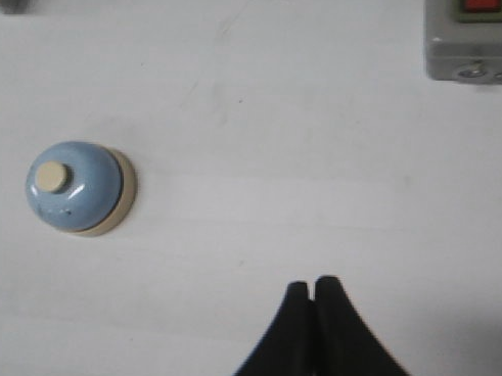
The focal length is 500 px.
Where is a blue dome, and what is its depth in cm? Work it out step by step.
Location: (84, 197)
Edges: (59, 227), (87, 143)
Size in pixels = √((87 − 59)² + (227 − 143)²) = 89 px
True size ≈ 5.5 cm
Distance from the camera = focal length × true size / size in pixels = 500 × 5.5 / 89 = 30.9 cm
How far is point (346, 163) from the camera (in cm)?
32.3
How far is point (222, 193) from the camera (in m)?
0.330
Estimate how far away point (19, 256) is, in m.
0.338
